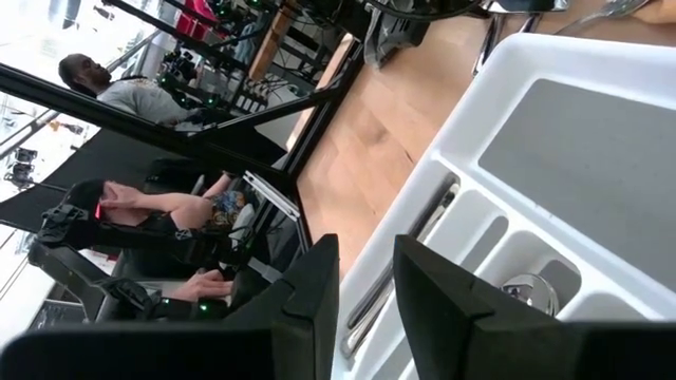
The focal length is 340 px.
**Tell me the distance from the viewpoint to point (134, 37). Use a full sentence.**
From the viewpoint of this photo, point (134, 37) is 3.836 m away.

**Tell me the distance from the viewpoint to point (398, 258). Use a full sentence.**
From the viewpoint of this photo, point (398, 258) is 0.102 m away.

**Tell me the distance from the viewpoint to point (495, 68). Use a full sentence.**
From the viewpoint of this photo, point (495, 68) is 0.310 m away.

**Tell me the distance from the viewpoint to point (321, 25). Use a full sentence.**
From the viewpoint of this photo, point (321, 25) is 0.618 m away.

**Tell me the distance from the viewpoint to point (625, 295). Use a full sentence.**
From the viewpoint of this photo, point (625, 295) is 0.177 m away.

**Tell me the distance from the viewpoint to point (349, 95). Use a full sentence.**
From the viewpoint of this photo, point (349, 95) is 0.674 m away.

